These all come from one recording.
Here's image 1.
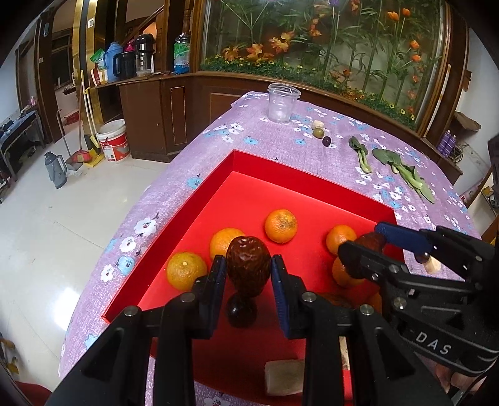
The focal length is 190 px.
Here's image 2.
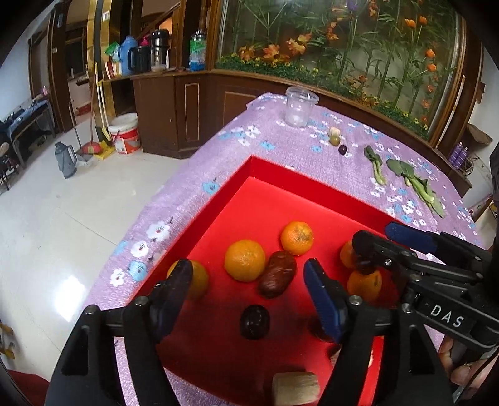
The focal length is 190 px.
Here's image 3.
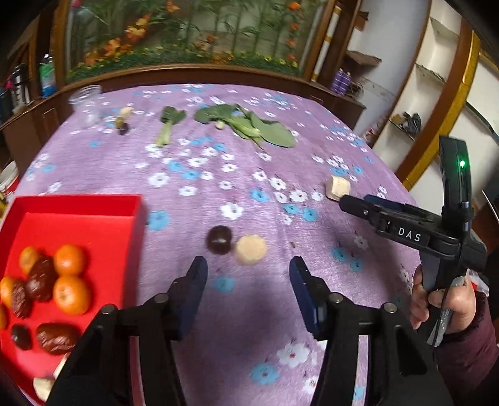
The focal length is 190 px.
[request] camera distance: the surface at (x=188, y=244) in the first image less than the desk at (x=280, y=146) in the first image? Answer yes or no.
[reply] Yes
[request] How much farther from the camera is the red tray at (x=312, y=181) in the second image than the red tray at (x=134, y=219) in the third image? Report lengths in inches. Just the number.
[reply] 3.0
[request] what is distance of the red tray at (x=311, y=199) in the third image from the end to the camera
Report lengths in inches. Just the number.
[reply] 9.5
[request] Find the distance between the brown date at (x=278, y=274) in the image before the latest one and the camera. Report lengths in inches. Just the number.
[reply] 5.7
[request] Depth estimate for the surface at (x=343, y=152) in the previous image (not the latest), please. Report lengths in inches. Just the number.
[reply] 13.8
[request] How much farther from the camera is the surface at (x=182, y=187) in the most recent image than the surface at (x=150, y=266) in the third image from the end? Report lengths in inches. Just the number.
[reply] 3.5
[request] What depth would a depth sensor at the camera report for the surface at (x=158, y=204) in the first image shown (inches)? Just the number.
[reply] 7.5
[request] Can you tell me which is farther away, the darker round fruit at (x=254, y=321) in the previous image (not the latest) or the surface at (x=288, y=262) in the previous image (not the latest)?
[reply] surface at (x=288, y=262) in the previous image (not the latest)
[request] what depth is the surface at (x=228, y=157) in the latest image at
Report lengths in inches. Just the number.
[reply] 11.2
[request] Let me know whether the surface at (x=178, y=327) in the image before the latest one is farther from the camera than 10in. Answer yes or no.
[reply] No
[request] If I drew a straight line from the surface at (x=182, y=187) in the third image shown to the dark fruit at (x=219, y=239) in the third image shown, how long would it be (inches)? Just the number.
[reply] 3.7
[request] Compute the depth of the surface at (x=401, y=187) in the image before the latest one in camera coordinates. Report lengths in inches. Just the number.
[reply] 12.6
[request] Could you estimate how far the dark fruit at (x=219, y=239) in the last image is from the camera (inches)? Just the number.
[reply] 6.8
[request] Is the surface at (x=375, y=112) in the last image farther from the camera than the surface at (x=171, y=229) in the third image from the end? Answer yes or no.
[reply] Yes
